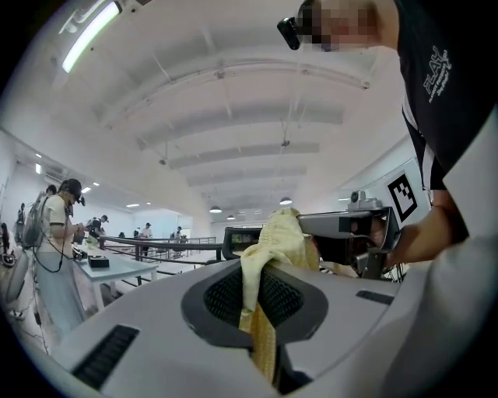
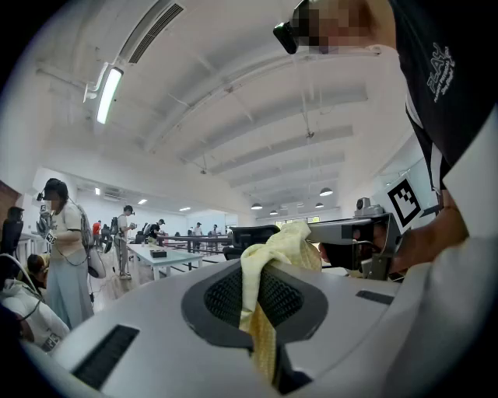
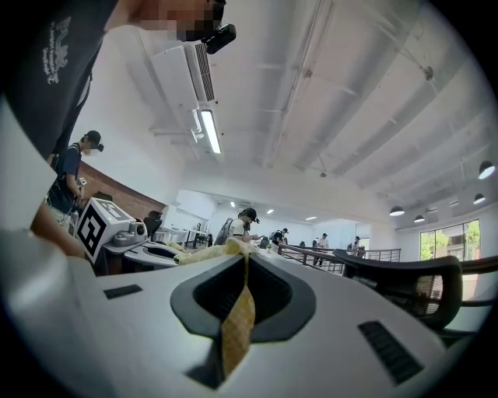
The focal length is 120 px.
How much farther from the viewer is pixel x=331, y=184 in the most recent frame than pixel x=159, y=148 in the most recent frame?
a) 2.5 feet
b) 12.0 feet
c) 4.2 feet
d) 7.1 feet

c

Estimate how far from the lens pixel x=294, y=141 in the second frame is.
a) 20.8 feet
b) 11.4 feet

b

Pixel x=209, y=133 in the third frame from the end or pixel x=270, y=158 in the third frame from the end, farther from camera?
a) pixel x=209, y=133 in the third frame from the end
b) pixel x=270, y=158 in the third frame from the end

b

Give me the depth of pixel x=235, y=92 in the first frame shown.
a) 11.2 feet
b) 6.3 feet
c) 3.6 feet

b

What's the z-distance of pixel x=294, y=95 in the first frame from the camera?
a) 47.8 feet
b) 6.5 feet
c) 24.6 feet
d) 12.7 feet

b

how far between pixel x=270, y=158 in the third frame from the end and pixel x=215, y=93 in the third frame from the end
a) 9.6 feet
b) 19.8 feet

a

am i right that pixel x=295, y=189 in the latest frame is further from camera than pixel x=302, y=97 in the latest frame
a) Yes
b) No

a

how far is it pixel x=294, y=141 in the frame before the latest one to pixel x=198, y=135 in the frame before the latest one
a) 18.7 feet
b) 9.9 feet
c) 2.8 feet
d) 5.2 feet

b

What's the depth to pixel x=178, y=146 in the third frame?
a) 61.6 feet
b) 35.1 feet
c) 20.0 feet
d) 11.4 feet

d

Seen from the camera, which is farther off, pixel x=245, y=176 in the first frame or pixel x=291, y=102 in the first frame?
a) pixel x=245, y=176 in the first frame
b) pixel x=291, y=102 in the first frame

a

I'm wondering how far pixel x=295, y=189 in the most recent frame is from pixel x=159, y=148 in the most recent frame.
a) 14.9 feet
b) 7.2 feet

a

